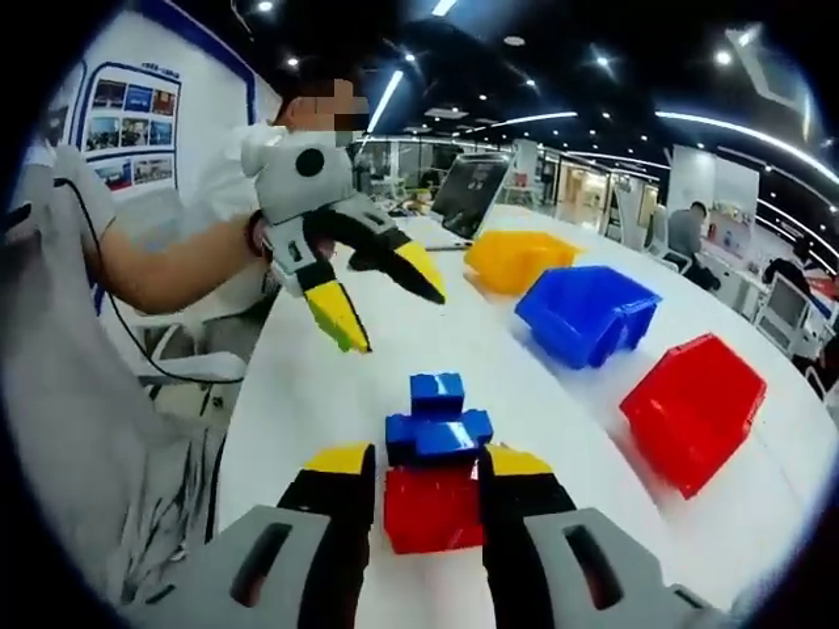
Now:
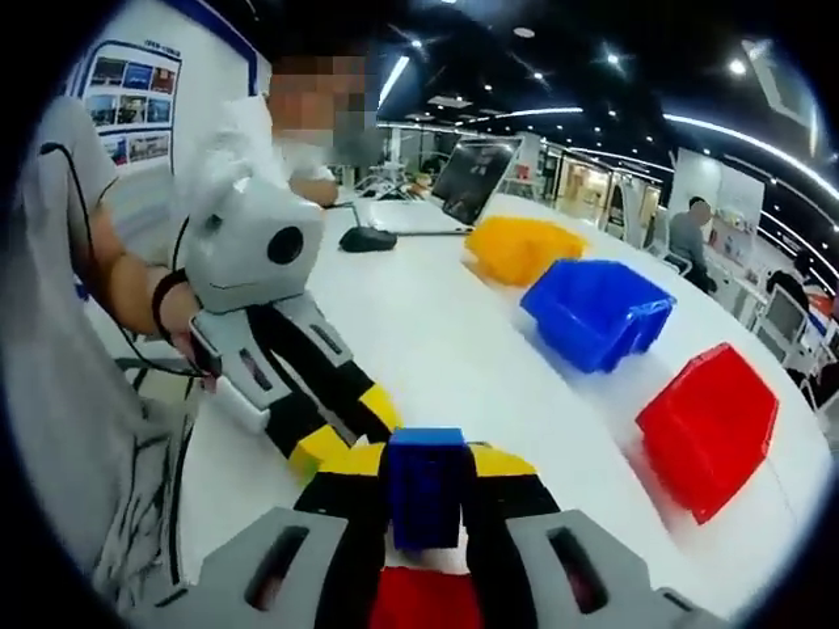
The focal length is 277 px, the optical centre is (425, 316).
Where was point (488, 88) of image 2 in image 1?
[483, 98]
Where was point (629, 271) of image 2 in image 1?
[617, 274]
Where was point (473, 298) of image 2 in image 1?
[473, 308]
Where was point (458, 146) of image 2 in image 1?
[455, 161]
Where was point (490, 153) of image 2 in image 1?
[486, 169]
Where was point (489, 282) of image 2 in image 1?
[487, 293]
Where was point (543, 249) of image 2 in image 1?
[537, 259]
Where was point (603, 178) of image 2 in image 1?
[601, 180]
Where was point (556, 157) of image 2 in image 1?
[554, 162]
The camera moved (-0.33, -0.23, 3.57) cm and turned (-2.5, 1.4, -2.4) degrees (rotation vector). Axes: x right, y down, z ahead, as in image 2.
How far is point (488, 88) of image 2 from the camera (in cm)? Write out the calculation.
Match in image 1: (483, 98)
Lens distortion: too large to triangulate
Estimated depth: about 346.0 cm
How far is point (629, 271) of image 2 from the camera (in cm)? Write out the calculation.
Match in image 1: (617, 274)
Lens distortion: too large to triangulate
Estimated depth: about 29.8 cm
